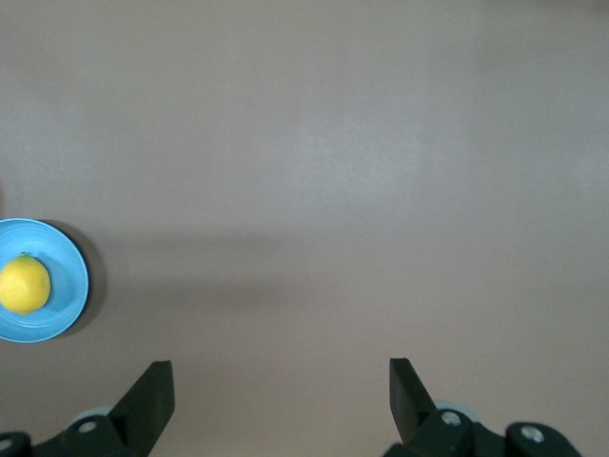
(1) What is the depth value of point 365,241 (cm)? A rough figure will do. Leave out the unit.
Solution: 61
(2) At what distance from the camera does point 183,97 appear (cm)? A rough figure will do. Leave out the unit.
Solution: 58
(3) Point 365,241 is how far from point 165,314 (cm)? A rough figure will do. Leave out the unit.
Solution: 35
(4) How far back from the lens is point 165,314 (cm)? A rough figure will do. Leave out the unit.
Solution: 61
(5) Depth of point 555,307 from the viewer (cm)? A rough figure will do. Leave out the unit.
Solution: 62
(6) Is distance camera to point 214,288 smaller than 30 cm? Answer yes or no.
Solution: No.
